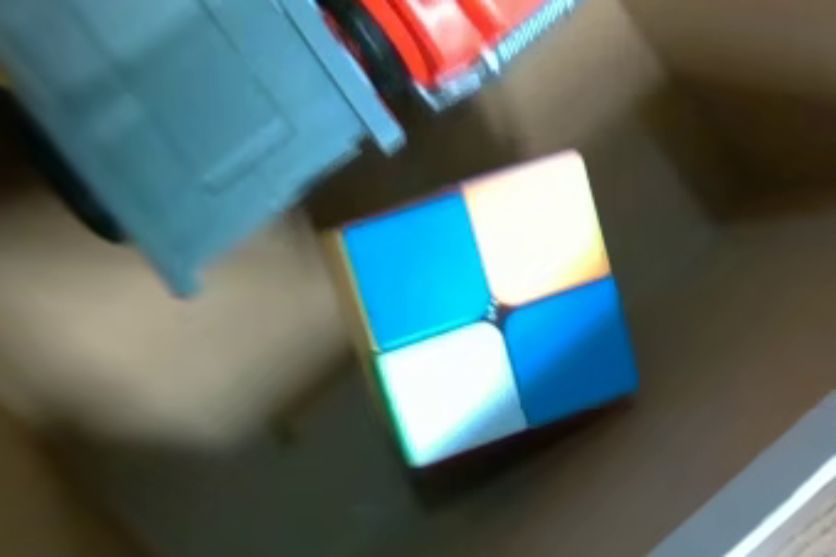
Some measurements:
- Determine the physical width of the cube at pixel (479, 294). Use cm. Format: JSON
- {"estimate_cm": 5}
